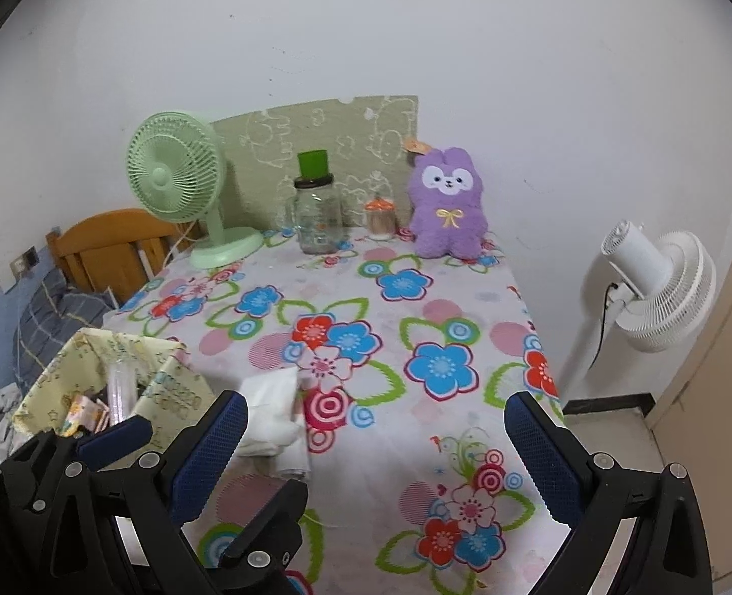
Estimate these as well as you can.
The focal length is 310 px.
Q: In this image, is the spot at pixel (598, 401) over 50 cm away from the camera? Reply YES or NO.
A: YES.
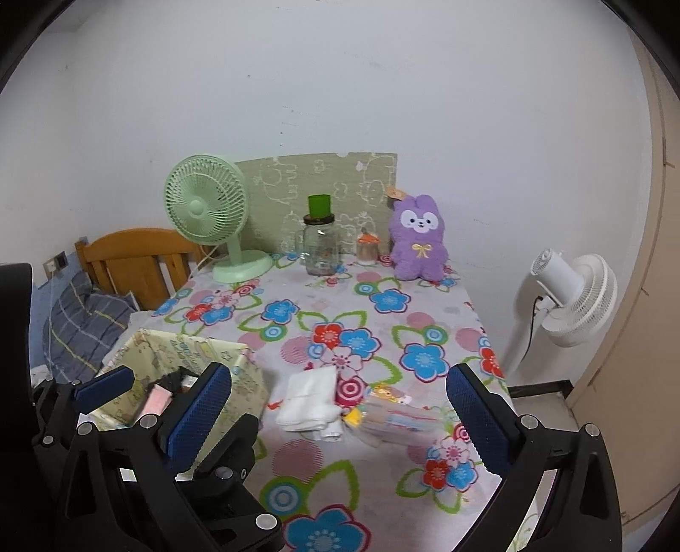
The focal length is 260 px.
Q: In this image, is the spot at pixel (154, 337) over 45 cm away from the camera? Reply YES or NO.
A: NO.
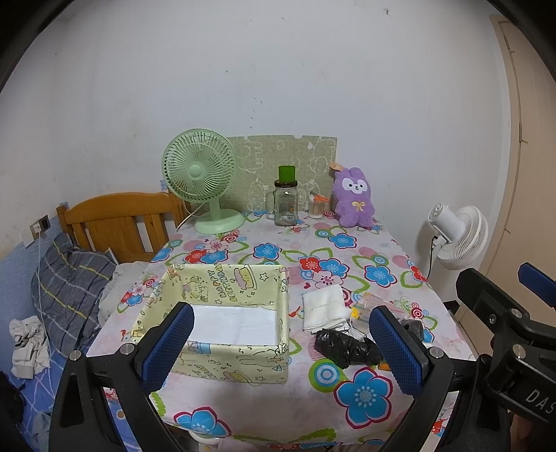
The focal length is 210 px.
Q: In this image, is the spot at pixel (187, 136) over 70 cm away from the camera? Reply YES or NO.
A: NO.
